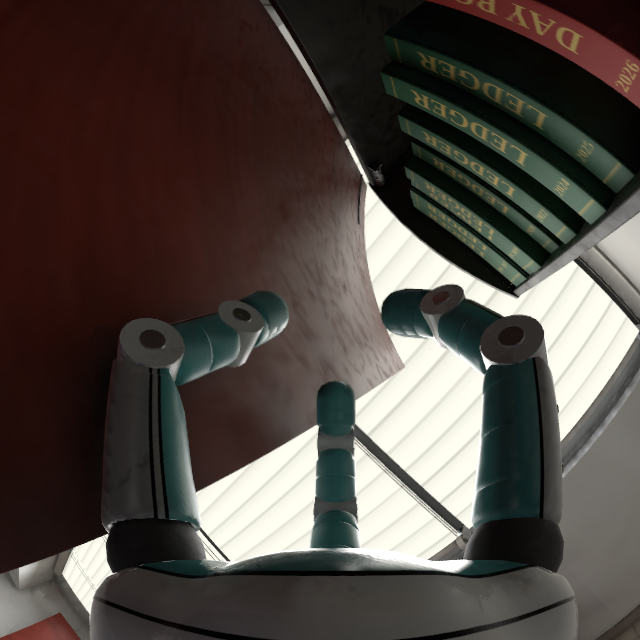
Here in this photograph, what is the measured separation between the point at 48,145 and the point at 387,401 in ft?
2.91

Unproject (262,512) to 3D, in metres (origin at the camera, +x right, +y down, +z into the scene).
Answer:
(-0.198, 0.661, 0.970)

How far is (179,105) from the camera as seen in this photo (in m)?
0.16

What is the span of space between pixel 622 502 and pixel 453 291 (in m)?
1.16

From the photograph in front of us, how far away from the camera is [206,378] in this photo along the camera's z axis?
11.4cm

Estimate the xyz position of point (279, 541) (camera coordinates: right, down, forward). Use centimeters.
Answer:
(-14.0, 76.8, 94.0)

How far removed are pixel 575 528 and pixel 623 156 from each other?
3.414 ft

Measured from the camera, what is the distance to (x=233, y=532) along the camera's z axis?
1.00 meters

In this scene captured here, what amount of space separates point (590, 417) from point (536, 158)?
34.25 inches

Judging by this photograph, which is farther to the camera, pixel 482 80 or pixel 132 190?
pixel 482 80

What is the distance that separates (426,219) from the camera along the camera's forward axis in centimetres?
65.6

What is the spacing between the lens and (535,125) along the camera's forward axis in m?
0.22

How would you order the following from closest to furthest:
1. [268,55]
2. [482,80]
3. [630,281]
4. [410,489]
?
[482,80] < [268,55] < [630,281] < [410,489]

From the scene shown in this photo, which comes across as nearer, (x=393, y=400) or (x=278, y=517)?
(x=393, y=400)

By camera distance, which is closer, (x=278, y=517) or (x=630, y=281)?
(x=630, y=281)

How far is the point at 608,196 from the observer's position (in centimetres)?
20.0

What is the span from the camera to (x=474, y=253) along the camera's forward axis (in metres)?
0.62

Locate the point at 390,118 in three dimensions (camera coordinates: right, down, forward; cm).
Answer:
(13.9, -39.8, 54.7)

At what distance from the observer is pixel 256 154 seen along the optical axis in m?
0.26

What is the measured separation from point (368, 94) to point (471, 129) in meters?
0.27

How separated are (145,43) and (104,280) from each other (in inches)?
6.65

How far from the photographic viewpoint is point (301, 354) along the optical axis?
20.8cm

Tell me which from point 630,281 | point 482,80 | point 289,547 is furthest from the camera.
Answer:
point 289,547
